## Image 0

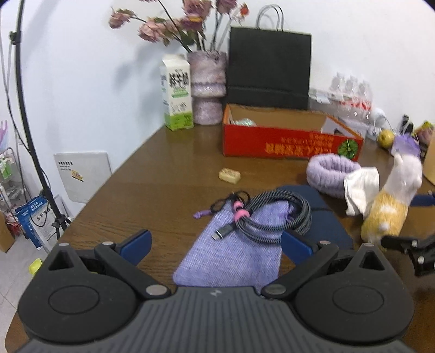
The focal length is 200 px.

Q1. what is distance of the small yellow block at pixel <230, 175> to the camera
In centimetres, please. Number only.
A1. 33.8

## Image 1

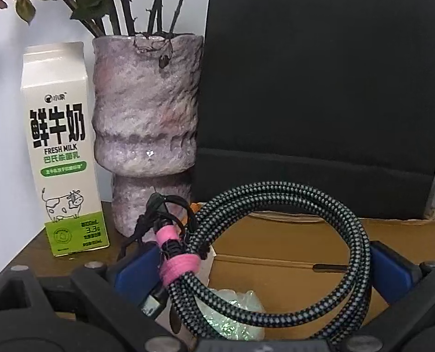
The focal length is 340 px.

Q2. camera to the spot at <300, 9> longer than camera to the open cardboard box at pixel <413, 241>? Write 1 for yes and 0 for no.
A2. 0

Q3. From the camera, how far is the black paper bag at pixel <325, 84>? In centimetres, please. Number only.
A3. 30.3

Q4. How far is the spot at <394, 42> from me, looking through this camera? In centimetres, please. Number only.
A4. 27.1

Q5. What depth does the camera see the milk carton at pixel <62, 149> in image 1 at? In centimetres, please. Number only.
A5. 32.8

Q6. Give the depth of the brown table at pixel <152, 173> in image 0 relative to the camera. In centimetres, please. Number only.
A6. 36.7

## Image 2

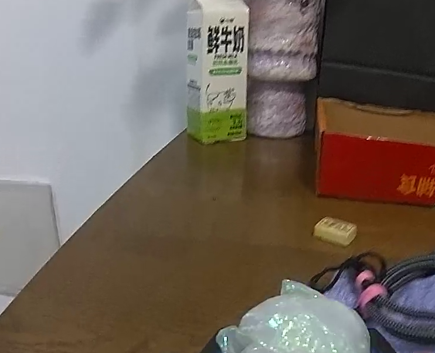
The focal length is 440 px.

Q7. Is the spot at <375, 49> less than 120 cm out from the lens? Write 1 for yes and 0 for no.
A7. 1

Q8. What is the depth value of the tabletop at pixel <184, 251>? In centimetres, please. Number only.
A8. 35.1

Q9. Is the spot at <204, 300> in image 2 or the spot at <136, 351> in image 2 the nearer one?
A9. spot at <136, 351> in image 2

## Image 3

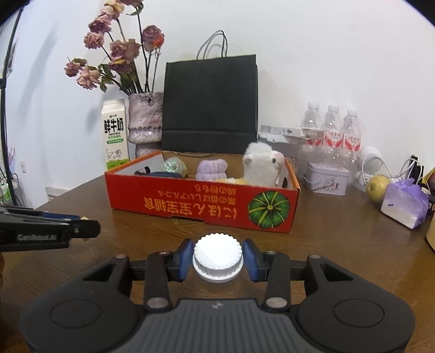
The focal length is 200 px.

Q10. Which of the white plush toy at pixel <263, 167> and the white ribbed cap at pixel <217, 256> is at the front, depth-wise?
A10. white ribbed cap

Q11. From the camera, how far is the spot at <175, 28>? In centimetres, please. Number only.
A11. 48.8

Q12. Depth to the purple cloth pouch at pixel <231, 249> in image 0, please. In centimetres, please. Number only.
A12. 21.4

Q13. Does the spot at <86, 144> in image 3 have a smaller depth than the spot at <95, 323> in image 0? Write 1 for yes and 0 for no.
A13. 0

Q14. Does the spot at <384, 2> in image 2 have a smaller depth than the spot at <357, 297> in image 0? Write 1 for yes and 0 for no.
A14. 0

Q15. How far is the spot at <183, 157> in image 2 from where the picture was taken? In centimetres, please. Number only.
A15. 58.7

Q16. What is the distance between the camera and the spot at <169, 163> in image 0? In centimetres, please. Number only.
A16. 40.5

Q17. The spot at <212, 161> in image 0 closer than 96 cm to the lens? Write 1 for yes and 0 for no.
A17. 1

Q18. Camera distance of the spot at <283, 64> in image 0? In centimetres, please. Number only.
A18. 50.4

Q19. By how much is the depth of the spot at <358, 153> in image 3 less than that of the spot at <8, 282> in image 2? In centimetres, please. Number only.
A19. 59.1

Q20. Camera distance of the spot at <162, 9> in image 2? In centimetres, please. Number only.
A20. 76.5

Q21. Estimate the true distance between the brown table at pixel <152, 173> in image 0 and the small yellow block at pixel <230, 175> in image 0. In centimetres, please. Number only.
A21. 14.5

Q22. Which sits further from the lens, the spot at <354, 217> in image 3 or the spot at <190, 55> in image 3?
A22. spot at <190, 55> in image 3

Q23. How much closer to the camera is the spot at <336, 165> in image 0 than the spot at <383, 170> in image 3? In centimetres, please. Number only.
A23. 15.7

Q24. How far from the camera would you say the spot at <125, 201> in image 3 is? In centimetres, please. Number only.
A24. 33.0

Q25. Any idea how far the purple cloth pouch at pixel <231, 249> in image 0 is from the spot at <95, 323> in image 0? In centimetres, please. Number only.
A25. 18.7

